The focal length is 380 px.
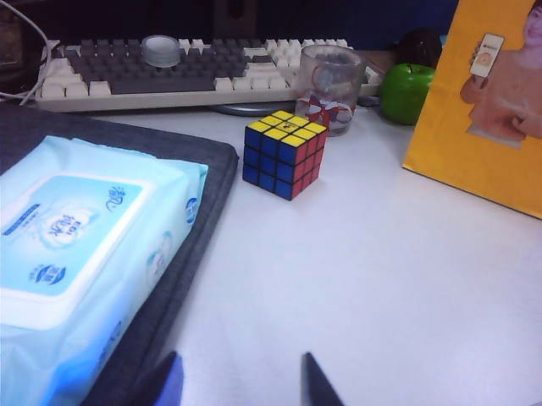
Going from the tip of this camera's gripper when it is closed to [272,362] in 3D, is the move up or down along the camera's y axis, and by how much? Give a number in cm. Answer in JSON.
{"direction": "down", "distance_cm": 5.7}

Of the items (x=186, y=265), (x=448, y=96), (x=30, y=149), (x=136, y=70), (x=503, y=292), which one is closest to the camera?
(x=186, y=265)

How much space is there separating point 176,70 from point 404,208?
32.6cm

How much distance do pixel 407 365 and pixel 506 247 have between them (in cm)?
17.1

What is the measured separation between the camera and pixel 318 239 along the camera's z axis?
0.323m

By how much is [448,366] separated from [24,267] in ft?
0.800

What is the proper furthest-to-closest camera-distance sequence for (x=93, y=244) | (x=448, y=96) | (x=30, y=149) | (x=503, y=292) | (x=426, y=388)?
(x=448, y=96) → (x=30, y=149) → (x=503, y=292) → (x=426, y=388) → (x=93, y=244)

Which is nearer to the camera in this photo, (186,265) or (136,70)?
(186,265)

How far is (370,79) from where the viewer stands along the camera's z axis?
21.79 inches

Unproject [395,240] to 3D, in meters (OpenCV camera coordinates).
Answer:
(0.101, 0.032, 0.332)

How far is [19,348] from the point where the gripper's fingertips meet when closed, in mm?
109

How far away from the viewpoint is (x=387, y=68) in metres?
0.651

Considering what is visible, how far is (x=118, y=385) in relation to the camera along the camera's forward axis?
18.7 cm

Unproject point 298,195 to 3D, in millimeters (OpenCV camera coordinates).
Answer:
(20, -8, 372)

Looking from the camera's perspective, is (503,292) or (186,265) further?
(503,292)

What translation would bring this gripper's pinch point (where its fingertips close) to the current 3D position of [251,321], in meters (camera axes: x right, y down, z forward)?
(-0.008, 0.039, 0.157)

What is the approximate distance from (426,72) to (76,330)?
0.492 metres

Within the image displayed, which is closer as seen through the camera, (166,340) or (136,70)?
(166,340)

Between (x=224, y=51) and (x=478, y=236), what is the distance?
15.81 inches

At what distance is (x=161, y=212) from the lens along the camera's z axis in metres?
0.230

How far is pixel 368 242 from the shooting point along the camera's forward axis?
1.075ft

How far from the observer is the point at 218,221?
1.078 feet

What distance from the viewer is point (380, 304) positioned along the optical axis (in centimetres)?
27.5

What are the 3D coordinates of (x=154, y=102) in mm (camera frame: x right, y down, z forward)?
(-147, -121, 460)

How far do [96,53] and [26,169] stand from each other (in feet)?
0.995

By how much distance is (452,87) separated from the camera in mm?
372

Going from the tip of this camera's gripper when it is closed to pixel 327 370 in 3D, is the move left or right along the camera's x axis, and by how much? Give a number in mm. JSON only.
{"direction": "right", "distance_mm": 39}
